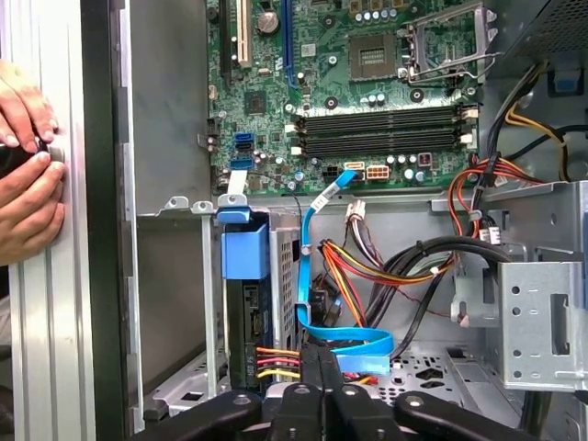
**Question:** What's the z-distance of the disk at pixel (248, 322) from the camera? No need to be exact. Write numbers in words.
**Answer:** twenty-one centimetres

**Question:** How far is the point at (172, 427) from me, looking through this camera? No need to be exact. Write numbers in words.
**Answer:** nine centimetres

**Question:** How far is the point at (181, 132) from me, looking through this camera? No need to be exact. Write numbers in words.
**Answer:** thirty-one centimetres

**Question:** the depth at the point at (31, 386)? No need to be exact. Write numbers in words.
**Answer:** forty-three centimetres

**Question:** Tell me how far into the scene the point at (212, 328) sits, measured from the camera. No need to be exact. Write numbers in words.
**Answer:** twenty-one centimetres

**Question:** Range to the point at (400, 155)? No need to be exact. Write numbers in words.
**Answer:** thirty-one centimetres

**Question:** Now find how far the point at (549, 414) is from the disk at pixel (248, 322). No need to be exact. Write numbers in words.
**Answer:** seventeen centimetres

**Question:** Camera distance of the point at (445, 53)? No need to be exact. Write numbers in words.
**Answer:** thirty-one centimetres

